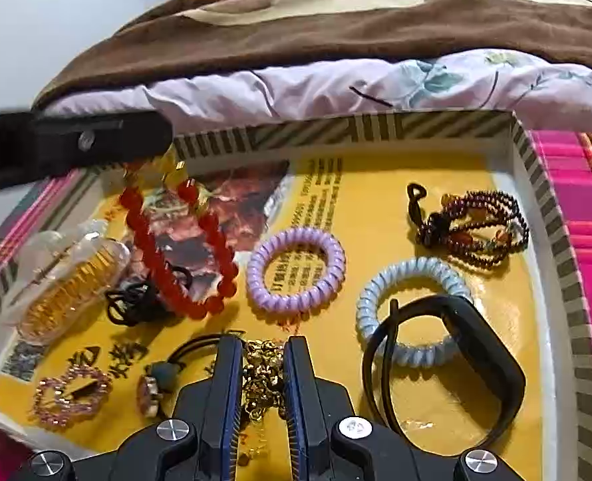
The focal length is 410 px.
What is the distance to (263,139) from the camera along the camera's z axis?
0.905ft

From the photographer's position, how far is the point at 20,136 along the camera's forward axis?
0.074m

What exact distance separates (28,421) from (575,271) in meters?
0.273

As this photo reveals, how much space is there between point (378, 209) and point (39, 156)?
0.600ft

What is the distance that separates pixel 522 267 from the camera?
0.588ft

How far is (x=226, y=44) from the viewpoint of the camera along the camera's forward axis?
26.61 inches

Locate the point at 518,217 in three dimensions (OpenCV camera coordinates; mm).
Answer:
(117, -12, 192)

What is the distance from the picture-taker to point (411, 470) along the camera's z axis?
66mm

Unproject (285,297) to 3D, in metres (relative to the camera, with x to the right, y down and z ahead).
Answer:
(-0.005, 0.026, 0.191)

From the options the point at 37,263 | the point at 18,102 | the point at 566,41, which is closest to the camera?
the point at 37,263

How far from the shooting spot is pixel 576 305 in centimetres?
12.8

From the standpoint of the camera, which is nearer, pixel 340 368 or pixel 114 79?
pixel 340 368

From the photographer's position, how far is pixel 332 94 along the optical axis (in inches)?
19.70

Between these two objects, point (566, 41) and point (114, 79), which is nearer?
point (566, 41)

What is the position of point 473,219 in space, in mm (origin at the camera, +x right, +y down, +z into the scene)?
(93, -11, 201)

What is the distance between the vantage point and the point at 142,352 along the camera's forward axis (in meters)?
0.193

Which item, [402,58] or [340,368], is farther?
[402,58]

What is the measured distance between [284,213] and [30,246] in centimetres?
16.1

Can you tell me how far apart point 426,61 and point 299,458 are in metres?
0.535

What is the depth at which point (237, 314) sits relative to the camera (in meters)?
0.198

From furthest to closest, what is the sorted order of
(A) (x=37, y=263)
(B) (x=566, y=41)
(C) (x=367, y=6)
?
1. (C) (x=367, y=6)
2. (B) (x=566, y=41)
3. (A) (x=37, y=263)

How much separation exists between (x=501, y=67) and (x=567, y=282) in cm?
38.8

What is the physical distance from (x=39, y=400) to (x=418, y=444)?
0.184 metres
